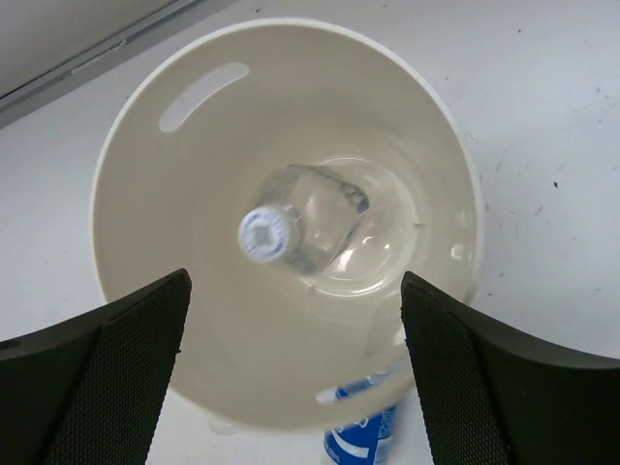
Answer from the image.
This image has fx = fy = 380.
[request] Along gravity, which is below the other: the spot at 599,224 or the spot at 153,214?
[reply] the spot at 599,224
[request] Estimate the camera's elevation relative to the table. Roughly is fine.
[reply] 41 cm
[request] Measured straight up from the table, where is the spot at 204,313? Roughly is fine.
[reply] 19 cm
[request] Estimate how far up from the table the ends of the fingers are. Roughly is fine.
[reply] 27 cm
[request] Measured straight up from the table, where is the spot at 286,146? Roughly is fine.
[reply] 12 cm
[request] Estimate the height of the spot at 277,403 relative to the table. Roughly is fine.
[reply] 22 cm
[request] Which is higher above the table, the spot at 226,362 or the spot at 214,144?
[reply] the spot at 226,362
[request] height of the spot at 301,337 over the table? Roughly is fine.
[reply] 15 cm
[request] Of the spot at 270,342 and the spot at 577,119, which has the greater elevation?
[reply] the spot at 270,342
